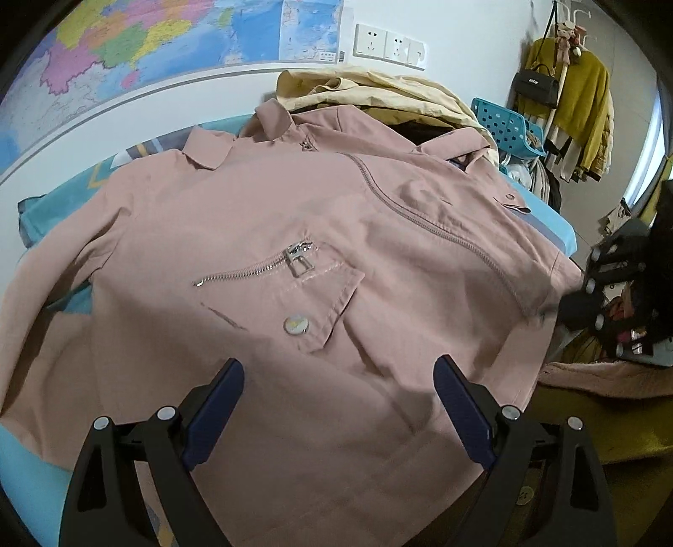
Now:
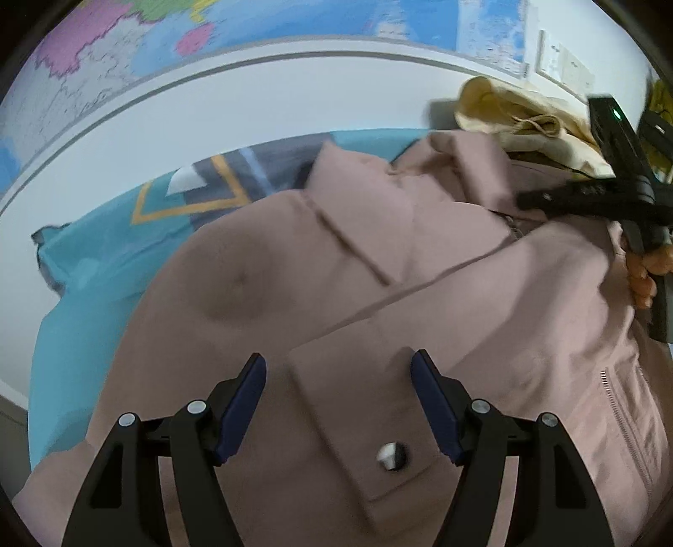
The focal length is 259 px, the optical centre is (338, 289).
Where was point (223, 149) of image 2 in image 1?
[142, 140]
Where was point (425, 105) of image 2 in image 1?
[261, 97]
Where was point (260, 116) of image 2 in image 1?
[162, 120]
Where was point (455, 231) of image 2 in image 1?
[255, 150]
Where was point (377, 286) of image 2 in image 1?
[203, 172]
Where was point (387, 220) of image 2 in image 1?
[215, 151]
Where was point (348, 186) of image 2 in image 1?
[200, 142]
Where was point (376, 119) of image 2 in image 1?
[228, 112]
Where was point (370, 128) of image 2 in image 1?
[225, 118]
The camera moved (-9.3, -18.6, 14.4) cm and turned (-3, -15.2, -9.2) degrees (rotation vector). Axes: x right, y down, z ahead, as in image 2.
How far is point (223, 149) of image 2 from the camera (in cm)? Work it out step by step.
Match in image 1: (142, 140)
Lens distortion: too large to triangulate
Estimated depth ≈ 22.3 cm
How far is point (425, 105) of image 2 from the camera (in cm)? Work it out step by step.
Match in image 1: (261, 97)
Lens distortion: too large to triangulate
Estimated depth ≈ 24.5 cm
